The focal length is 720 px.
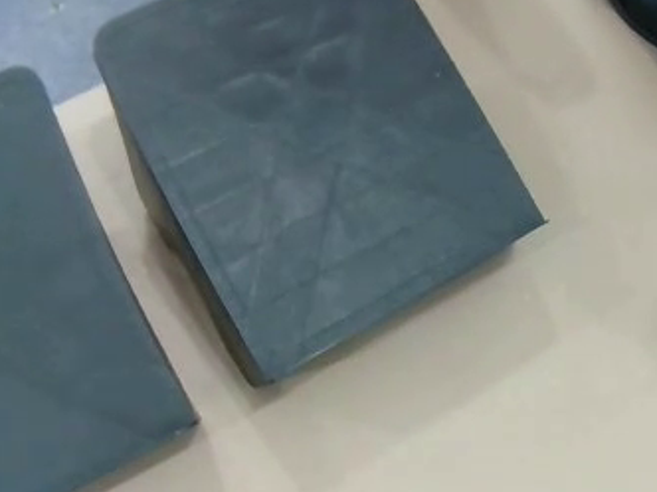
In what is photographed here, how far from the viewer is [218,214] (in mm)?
425

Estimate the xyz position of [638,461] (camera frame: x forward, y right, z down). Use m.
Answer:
(0.456, 0.218, 0.152)

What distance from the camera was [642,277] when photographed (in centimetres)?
51.7

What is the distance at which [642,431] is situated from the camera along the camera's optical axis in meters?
0.465

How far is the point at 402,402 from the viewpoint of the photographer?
0.468 metres

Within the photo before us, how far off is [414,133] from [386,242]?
7.6 centimetres

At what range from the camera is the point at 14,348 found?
38.6 cm

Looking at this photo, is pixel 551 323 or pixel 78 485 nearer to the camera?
pixel 78 485

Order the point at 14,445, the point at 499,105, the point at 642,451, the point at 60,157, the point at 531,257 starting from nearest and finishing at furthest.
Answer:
the point at 14,445 → the point at 60,157 → the point at 642,451 → the point at 531,257 → the point at 499,105

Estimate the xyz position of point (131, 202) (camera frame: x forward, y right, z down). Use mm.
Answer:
(515, -145, -34)

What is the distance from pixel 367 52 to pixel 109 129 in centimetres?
21.1

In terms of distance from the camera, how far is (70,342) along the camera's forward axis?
0.392m

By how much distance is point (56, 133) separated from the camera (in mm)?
415

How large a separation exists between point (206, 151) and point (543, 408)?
0.928 feet

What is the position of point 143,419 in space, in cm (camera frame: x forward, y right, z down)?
(39.1, -10.7, 9.6)

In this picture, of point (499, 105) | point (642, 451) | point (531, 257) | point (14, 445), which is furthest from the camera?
point (499, 105)

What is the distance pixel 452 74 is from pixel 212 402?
27.2cm

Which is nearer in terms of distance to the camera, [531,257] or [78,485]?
[78,485]

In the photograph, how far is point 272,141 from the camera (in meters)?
0.441

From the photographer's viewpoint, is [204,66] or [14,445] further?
[204,66]

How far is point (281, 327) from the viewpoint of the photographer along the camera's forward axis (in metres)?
0.419

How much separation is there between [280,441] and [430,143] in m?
0.218

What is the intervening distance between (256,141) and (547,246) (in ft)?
0.770
